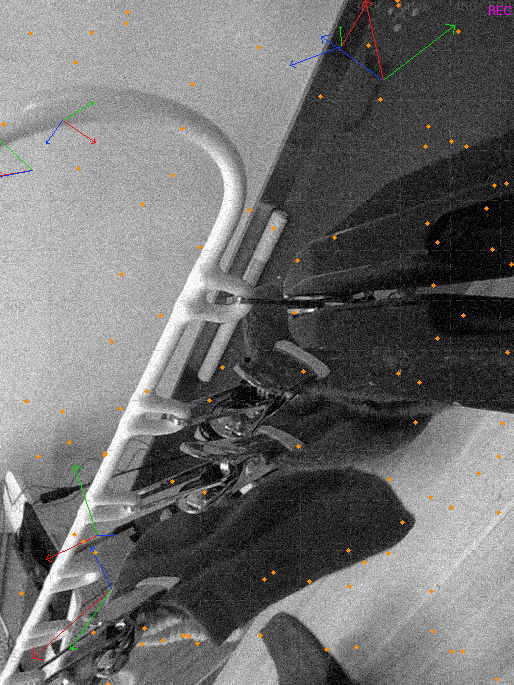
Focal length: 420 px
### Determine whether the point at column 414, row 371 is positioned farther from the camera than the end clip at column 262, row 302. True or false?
False.

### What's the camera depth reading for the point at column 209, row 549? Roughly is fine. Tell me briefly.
I'd say 9 inches.

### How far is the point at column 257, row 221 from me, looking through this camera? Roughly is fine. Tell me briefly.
48 inches, roughly.

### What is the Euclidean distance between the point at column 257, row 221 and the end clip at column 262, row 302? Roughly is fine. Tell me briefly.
46 inches or so.

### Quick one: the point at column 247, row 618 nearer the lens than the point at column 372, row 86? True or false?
True.

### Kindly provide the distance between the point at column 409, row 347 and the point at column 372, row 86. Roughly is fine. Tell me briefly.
They're about 46 inches apart.

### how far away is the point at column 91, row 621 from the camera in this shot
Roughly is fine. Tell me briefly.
The camera is 7 inches from the point at column 91, row 621.

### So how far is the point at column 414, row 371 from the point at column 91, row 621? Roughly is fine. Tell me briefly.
Around 7 inches.

